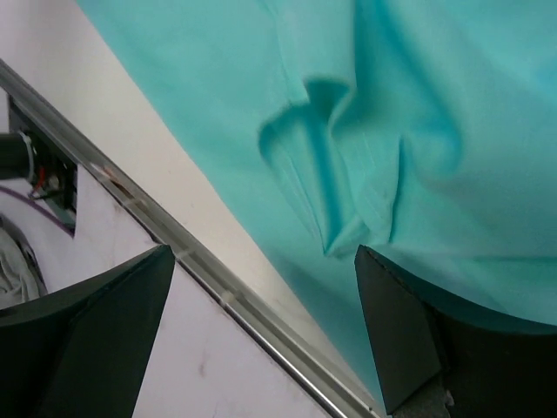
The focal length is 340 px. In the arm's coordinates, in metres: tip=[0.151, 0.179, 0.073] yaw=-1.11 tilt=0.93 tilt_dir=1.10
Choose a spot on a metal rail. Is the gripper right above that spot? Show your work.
Metal rail: at (343, 401)
Spot straight below the gripper: (336, 227)
Error right in the image ≈ 0.008 m
Error up in the image ≈ -0.116 m
Image right, in the arm's axes = (cos(yaw), sin(yaw)) = (cos(-1.11), sin(-1.11)) = (0.445, -0.896)
Image up, in the arm's axes = (-sin(yaw), cos(yaw)) = (0.896, 0.445)
Move = error right × image right + error up × image up = 0.008 × (0.445, -0.896) + (-0.116) × (0.896, 0.445) = (-0.100, -0.059) m
New position = tip + move = (0.151, 0.179) + (-0.100, -0.059) = (0.051, 0.120) m
Length of the move = √((-0.100)² + (-0.059)²) = 0.116 m
Lined up (within 0.02 m)? 0.116 ≥ 0.02, so no
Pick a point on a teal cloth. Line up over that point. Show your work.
Teal cloth: at (389, 125)
Spot straight below the gripper: (336, 227)
Error right in the image ≈ 0.028 m
Error up in the image ≈ 0.056 m
Image right, in the arm's axes = (cos(yaw), sin(yaw)) = (cos(-1.11), sin(-1.11)) = (0.445, -0.896)
Image up, in the arm's axes = (-sin(yaw), cos(yaw)) = (0.896, 0.445)
Move = error right × image right + error up × image up = 0.028 × (0.445, -0.896) + 0.056 × (0.896, 0.445) = (0.063, 0.000) m
New position = tip + move = (0.151, 0.179) + (0.063, 0.000) = (0.214, 0.179) m
Length of the move = √(0.063² + 0.000²) = 0.063 m
Lined up already (within 0.02 m)? 0.063 ≥ 0.02, so no
